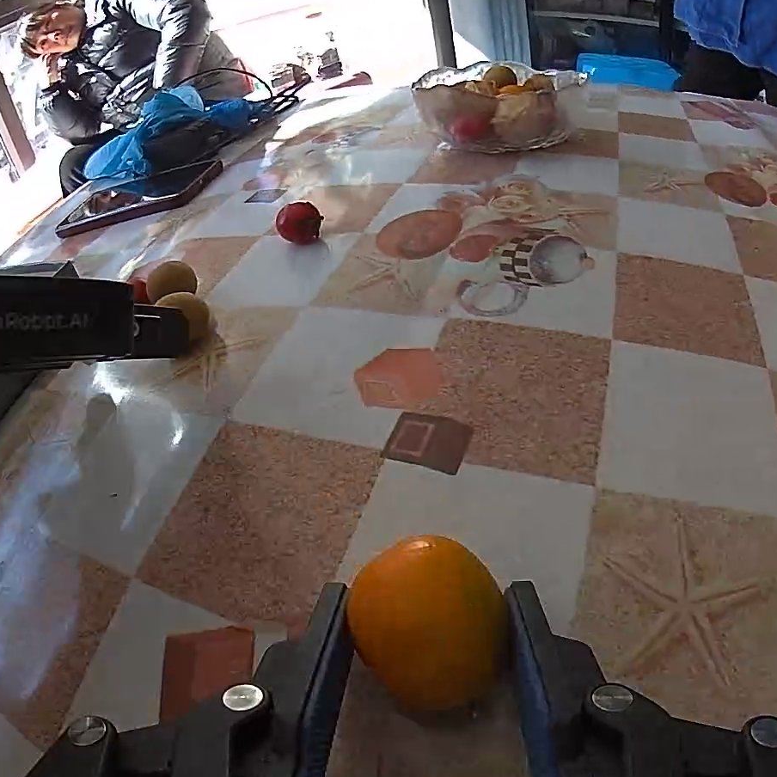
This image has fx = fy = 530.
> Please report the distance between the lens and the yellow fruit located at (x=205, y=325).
21.1 cm.
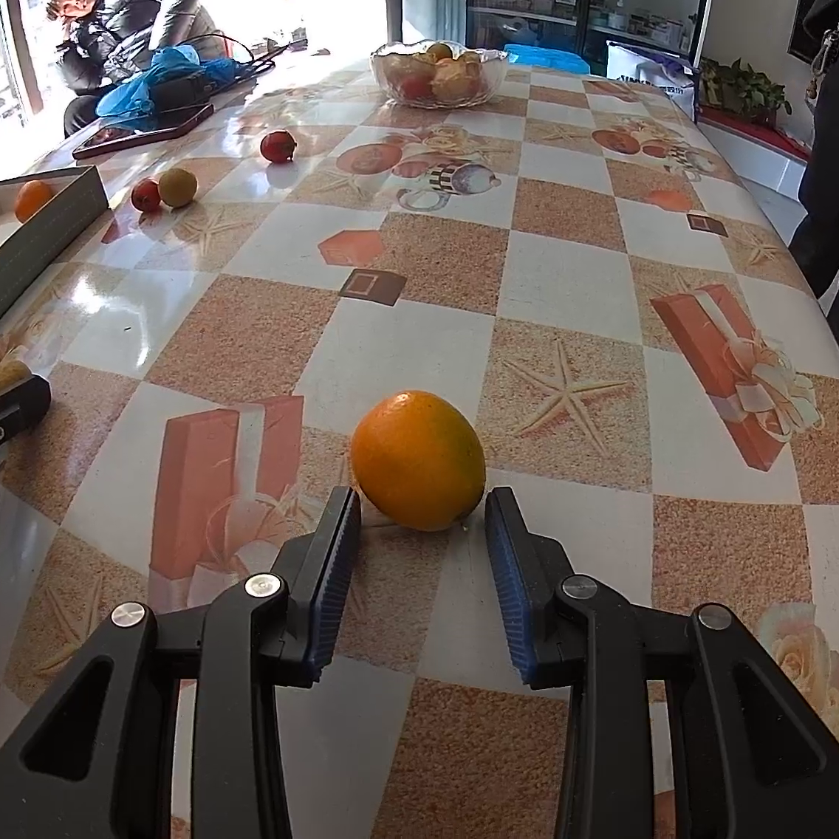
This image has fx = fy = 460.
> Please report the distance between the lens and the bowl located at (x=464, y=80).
30.6 cm.
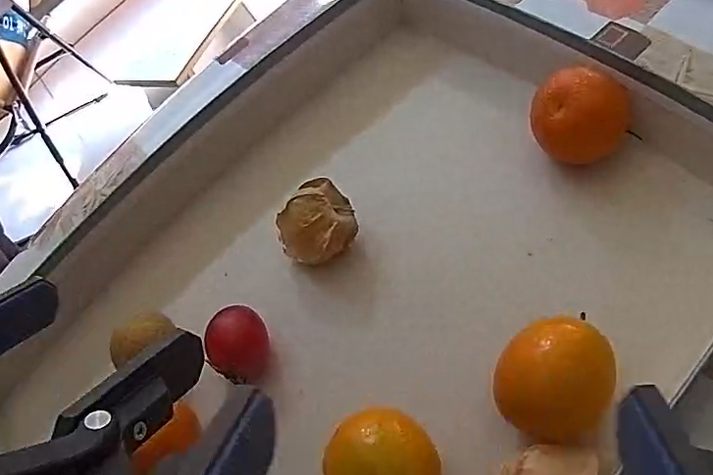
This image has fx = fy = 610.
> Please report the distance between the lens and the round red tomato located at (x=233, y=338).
19.0 cm.
